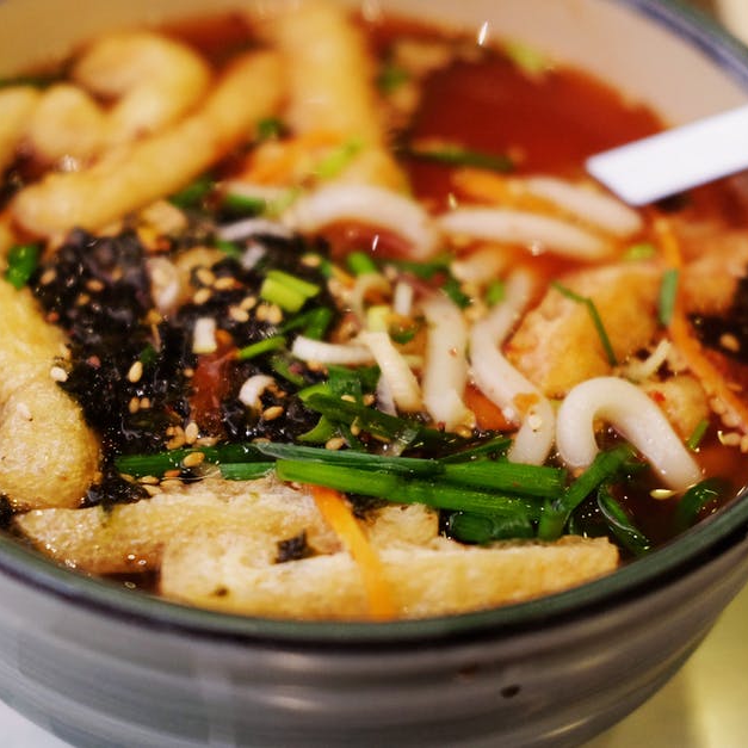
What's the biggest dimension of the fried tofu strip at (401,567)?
In the real world, the longest dimension of the fried tofu strip at (401,567) is about 5.8 centimetres.
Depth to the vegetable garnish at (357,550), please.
From where the picture was taken, the vegetable garnish at (357,550) is about 20.1 centimetres away.
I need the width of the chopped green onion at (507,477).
The physical width of the chopped green onion at (507,477) comes out to 0.4 centimetres.
